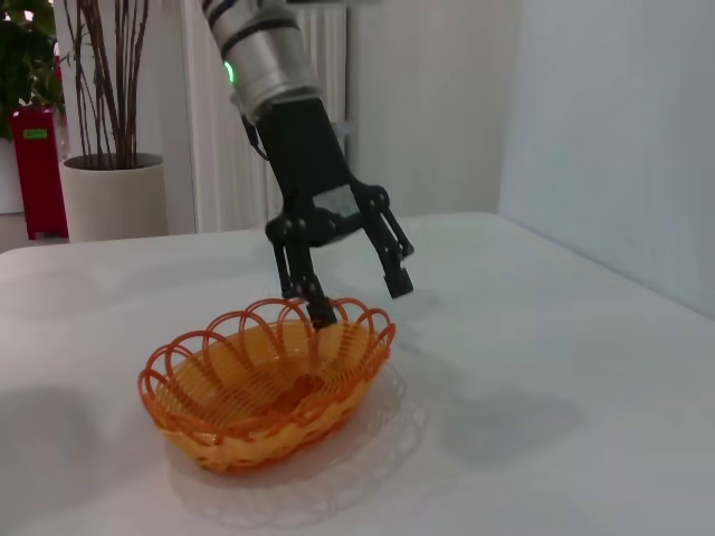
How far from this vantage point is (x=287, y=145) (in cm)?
40.7

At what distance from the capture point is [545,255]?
29.31 inches

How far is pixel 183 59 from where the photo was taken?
1.85m

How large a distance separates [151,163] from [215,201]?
0.36 m

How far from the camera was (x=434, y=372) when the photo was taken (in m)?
0.48

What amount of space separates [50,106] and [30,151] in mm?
195

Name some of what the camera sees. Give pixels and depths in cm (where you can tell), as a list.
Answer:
- red stand (35,169): 274.0 cm
- potted plant (107,169)

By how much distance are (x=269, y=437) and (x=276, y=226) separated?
0.420 feet

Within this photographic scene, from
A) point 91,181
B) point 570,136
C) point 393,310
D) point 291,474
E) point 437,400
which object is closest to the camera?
point 291,474

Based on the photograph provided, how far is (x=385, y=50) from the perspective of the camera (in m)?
1.75

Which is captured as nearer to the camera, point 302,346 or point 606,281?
point 302,346

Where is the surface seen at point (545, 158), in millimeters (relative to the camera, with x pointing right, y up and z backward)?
(212, 131, -795)

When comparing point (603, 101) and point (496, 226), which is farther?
point (496, 226)

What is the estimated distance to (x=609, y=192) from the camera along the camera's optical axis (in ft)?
2.28

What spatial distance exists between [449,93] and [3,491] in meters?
1.25

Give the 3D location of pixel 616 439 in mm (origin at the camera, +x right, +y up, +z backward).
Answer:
(150, -102, -407)

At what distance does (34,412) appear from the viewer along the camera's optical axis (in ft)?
1.39

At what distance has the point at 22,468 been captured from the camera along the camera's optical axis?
371mm
